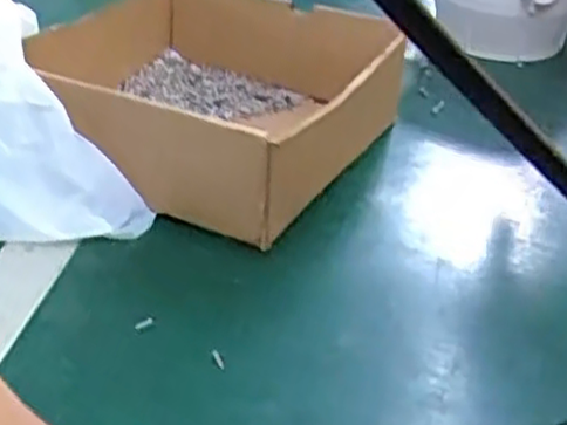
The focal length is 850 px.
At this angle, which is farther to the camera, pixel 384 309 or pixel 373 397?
pixel 384 309

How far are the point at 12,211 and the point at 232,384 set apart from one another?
0.17 meters

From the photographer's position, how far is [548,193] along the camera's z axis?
0.51 metres

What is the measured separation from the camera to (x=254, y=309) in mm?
427

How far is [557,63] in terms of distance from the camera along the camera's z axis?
70.8 centimetres

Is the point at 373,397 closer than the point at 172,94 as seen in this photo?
Yes

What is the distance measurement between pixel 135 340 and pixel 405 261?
0.16 meters

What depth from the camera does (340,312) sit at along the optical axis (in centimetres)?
43.0

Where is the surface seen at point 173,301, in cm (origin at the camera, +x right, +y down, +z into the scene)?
(-5.6, 4.6, 43.5)

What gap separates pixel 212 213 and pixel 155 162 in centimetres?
4.3

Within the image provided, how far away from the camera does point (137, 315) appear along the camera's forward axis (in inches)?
16.67

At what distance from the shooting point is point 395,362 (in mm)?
401

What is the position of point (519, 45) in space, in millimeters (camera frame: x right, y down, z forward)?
(194, -138, 703)

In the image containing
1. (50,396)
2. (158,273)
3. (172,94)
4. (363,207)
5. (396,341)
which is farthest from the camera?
(172,94)

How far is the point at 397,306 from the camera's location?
43.9 centimetres

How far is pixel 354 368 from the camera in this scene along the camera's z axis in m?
0.40

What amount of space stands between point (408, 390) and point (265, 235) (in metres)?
0.12

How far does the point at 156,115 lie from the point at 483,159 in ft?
0.82

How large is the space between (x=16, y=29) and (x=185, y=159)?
0.408 feet

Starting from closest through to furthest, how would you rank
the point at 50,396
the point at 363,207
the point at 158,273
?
the point at 50,396, the point at 158,273, the point at 363,207

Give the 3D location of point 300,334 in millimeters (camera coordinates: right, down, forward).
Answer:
(8, 60, 416)

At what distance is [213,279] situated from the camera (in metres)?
0.45

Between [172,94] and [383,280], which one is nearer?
[383,280]
